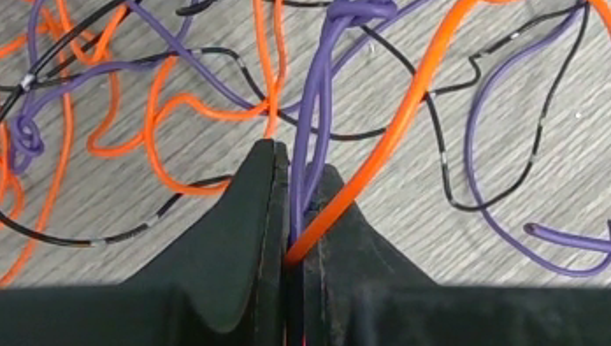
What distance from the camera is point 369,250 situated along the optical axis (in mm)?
95

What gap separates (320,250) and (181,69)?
13.4cm

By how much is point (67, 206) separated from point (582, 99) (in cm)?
16.2

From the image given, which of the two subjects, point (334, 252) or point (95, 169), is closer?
point (334, 252)

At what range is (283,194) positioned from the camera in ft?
0.38

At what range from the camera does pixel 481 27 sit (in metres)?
0.23

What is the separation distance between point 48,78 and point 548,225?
161 mm

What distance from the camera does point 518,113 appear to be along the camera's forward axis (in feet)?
0.79

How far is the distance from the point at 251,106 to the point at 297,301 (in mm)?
130

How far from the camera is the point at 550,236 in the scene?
0.812 feet

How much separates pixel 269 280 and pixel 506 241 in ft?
0.56

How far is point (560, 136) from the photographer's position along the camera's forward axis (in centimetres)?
24.4

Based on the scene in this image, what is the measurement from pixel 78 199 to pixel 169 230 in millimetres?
28

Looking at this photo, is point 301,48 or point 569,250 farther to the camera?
point 569,250

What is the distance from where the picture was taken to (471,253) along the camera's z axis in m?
0.25

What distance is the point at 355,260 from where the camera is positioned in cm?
9.2

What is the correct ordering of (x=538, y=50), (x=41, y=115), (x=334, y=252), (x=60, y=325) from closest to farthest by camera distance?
(x=60, y=325) → (x=334, y=252) → (x=41, y=115) → (x=538, y=50)

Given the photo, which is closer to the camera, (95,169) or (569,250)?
(95,169)

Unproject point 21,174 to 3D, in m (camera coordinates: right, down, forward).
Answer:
(-0.079, 0.000, 0.214)

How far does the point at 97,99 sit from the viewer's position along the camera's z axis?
21.3 centimetres

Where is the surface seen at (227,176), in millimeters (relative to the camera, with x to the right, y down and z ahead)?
(-23, 1, 225)

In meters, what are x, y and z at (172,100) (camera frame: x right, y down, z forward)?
(-0.038, -0.021, 0.217)

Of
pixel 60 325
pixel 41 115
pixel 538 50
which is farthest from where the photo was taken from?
pixel 538 50
